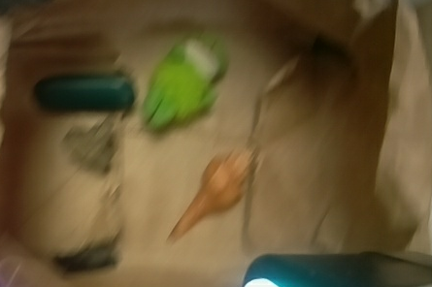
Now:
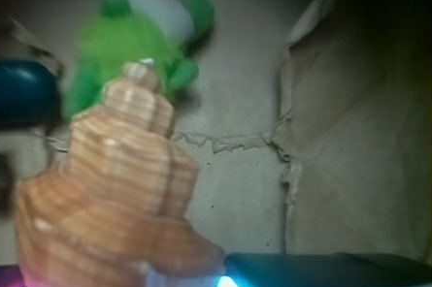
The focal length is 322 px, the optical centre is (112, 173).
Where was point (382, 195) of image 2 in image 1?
[306, 176]
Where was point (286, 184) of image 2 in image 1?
[254, 166]
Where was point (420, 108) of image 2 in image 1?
[336, 130]
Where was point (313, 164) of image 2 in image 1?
[270, 155]
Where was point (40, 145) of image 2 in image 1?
[116, 127]
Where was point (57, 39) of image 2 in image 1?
[133, 62]
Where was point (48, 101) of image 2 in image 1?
[128, 102]
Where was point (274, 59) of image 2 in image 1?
[257, 92]
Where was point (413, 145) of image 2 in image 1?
[328, 151]
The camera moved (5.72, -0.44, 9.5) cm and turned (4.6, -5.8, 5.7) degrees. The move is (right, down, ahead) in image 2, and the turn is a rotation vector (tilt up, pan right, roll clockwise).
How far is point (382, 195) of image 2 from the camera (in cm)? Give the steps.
Match in image 1: (306, 176)
Lens distortion: too large to triangulate
Depth by eye ≈ 13.0 cm
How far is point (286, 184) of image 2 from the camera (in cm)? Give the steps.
Match in image 1: (254, 166)
Lens distortion: small
With the camera's turn undone = (254, 166) rotated by (-4.6, 5.8, -5.7) degrees = (295, 176)
Parallax in x = 295 - 286 = 9 px, too small to triangulate
Depth by eye ≈ 13.5 cm
